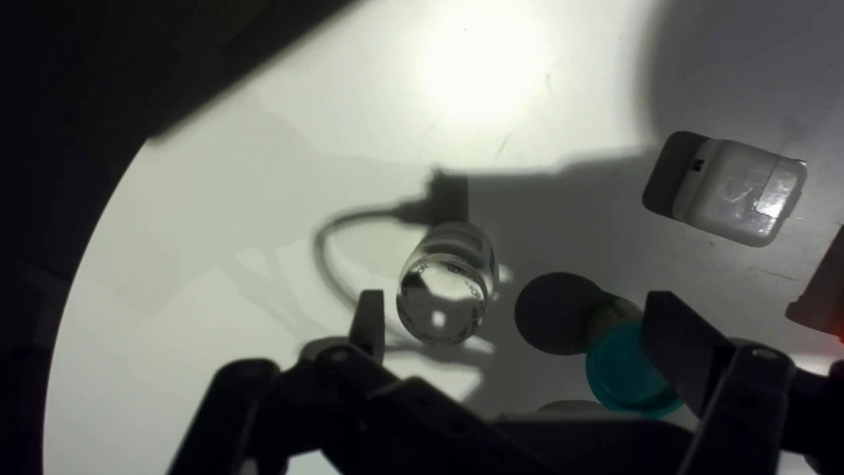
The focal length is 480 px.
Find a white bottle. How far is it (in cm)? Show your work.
Position in the image: (443, 296)
Endpoints: (403, 266), (490, 299)
Apparent size = √((490 - 403)² + (299 - 266)²) = 93 px
Physical size ≈ 4.0 cm
Depth = focal length × physical size / apparent size = 480 × 4.0 / 93 = 20.6 cm
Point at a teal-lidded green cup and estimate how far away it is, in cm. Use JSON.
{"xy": [627, 370], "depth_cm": 23.6}
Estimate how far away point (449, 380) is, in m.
0.314
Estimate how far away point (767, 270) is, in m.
0.268
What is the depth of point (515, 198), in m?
0.282
